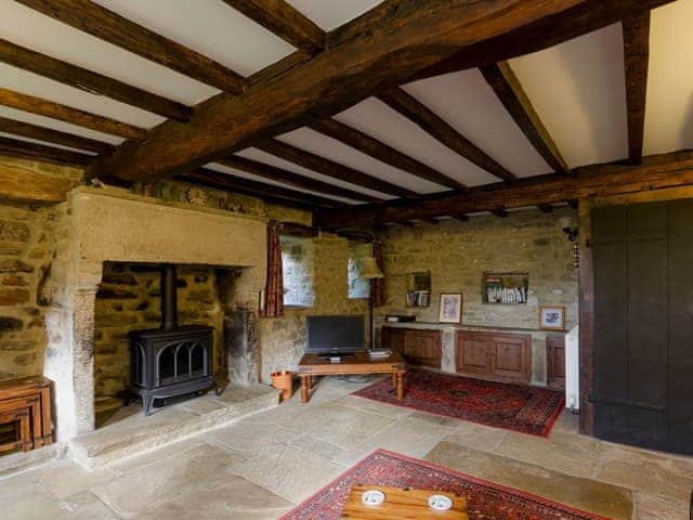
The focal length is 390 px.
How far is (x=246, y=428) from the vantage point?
3.49m

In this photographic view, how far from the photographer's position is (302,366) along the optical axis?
421 centimetres

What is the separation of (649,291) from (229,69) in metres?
3.38

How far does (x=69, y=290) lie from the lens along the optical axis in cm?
299

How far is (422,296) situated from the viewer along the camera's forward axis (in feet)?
20.0

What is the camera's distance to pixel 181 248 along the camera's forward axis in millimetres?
3541

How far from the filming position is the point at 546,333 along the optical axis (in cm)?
491

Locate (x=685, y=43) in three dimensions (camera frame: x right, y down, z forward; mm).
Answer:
(1479, -941, 1704)

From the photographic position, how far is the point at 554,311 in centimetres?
497

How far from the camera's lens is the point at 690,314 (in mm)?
2918

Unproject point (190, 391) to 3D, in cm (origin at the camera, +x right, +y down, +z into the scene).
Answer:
(-146, 123, 365)

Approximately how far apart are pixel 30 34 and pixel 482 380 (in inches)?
210

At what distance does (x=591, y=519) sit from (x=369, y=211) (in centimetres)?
360

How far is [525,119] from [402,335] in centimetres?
427

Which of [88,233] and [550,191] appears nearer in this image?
[88,233]

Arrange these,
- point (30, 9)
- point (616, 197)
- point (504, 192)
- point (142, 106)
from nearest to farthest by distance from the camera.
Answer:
point (30, 9)
point (142, 106)
point (616, 197)
point (504, 192)

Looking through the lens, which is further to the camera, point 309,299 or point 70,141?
point 309,299

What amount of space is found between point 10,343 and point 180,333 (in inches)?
48.9

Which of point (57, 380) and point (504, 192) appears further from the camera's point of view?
point (504, 192)

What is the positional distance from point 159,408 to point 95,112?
8.29ft

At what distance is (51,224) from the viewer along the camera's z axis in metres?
3.29

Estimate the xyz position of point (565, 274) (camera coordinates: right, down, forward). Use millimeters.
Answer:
(2756, 184, 4918)

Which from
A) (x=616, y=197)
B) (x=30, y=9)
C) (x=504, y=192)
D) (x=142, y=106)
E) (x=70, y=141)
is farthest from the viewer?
(x=504, y=192)
